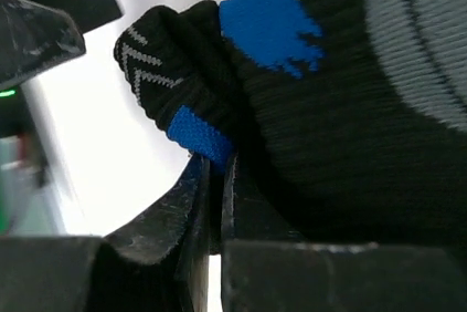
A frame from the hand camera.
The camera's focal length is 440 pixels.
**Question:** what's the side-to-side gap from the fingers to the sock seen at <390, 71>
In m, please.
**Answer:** Right 0.040 metres

